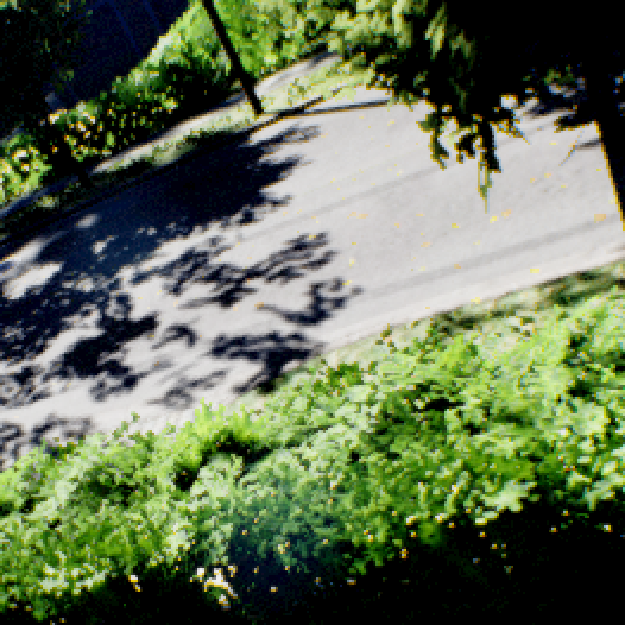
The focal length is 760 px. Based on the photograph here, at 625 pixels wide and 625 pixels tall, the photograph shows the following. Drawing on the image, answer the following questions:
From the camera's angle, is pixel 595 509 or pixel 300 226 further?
pixel 300 226

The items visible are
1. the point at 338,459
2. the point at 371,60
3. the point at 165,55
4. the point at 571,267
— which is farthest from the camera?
the point at 165,55

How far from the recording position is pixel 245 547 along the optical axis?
4.16 m

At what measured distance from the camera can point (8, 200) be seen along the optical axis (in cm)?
2179

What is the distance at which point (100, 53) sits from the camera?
29237 millimetres

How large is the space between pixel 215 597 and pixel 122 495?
935mm

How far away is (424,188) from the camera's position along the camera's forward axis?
10.6 meters

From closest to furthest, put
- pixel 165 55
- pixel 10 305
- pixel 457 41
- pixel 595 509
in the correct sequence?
pixel 595 509 < pixel 457 41 < pixel 10 305 < pixel 165 55

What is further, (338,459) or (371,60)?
(371,60)

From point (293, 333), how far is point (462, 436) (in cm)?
503

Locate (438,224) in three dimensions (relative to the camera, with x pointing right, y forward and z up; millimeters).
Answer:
(1422, 9601, 1016)

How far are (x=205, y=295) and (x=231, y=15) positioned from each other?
1027 centimetres

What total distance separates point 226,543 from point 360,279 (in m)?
5.62

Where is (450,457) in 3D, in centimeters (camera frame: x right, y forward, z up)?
(63, 375, -70)

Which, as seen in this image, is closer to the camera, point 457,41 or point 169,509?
point 169,509

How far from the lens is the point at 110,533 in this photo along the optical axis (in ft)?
14.1

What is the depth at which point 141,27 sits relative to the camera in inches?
1126

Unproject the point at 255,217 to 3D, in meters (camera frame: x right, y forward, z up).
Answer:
(-0.98, 12.29, 1.49)

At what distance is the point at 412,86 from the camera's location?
17.8 feet

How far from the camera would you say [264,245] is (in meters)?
11.2

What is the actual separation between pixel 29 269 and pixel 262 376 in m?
9.31

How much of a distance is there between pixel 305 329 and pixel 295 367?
2.72 feet

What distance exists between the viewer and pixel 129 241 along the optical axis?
14138mm
